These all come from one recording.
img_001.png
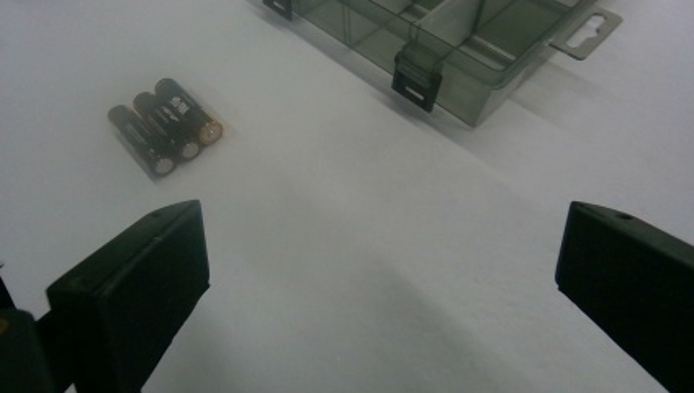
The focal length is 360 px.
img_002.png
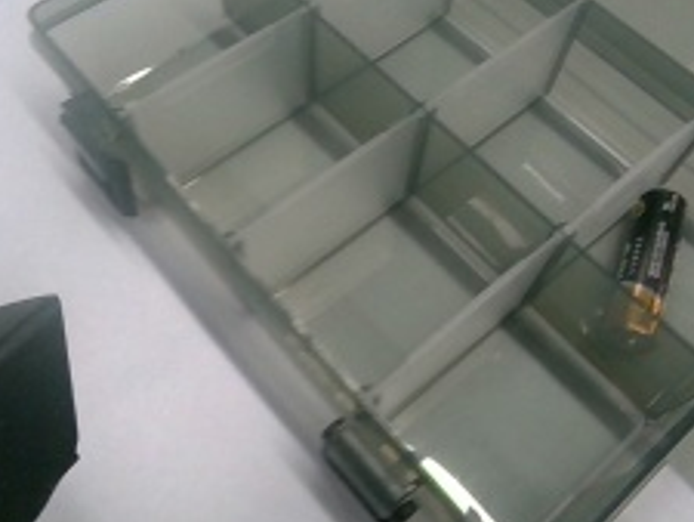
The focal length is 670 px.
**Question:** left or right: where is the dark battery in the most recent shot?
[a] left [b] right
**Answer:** [b] right

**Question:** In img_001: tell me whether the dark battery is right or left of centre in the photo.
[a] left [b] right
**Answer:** [a] left

